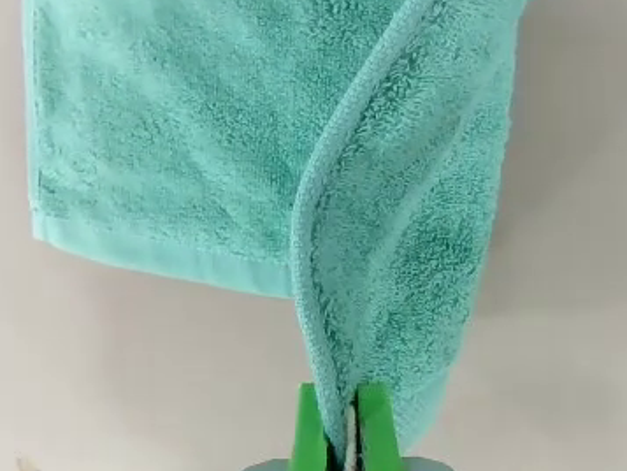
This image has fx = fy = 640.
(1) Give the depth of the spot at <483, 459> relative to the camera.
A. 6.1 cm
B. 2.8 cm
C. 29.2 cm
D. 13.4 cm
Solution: C
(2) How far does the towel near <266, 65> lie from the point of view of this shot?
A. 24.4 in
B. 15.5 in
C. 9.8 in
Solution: C
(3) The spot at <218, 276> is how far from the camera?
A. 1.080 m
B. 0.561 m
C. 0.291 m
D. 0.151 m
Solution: C
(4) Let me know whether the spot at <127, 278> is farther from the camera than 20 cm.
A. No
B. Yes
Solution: B
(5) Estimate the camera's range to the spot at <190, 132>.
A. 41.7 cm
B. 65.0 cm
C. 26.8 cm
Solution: C
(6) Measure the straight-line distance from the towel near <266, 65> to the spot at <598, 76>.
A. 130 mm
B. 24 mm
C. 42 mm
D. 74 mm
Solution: A
